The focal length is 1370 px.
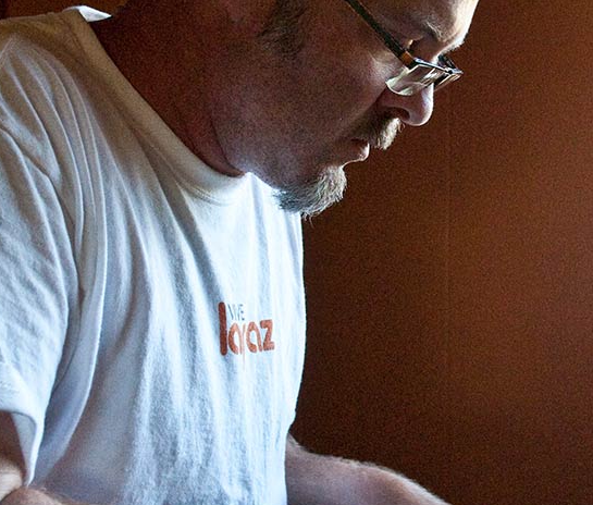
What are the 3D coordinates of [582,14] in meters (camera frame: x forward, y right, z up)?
(1.89, 0.40, 0.33)

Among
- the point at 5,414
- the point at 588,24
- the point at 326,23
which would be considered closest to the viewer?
the point at 5,414

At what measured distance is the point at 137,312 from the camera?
4.14ft

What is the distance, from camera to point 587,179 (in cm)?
190

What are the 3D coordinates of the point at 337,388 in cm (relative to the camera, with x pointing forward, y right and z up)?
(210, 6, -21)

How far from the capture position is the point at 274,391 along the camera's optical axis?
1.47 meters

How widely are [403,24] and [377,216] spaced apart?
75 cm

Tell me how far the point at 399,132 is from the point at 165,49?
72 centimetres

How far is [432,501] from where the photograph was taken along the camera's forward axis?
58.1 inches

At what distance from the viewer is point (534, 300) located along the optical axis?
1935mm

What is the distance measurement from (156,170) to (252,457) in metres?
0.31

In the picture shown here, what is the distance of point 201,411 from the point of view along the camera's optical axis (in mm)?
1329

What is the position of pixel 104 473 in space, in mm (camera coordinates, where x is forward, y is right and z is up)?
(1249, -171, -199)

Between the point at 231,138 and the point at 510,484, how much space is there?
811 mm

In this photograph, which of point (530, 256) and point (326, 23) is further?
point (530, 256)

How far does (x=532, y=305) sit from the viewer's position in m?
1.94

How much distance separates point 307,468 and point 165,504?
31cm

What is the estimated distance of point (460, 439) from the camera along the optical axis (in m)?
1.99

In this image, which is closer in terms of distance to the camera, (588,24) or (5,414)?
(5,414)

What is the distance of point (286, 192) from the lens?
4.78ft

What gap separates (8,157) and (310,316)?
3.43 ft

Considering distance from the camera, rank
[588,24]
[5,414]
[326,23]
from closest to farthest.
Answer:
1. [5,414]
2. [326,23]
3. [588,24]
